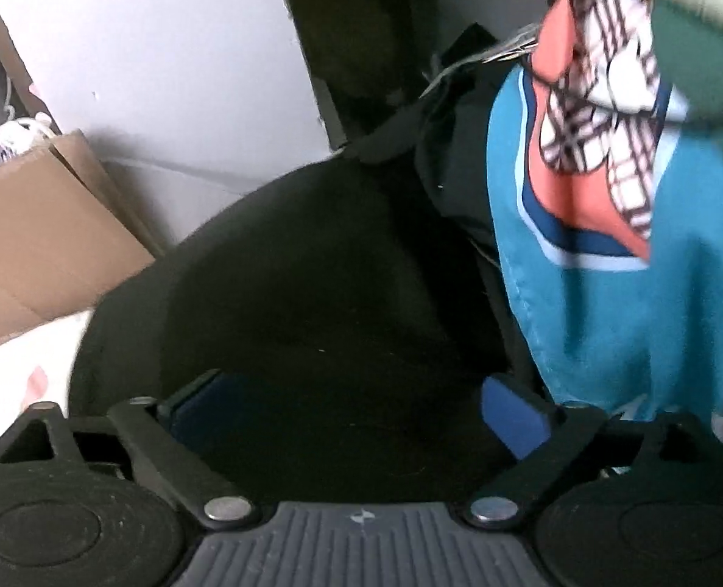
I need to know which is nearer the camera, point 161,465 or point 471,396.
Point 161,465

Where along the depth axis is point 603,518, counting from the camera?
5.2 cm

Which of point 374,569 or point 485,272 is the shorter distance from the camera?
Point 374,569

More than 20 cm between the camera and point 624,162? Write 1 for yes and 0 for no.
0

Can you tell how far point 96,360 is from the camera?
25.9 cm

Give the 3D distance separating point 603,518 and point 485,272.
29.1 cm

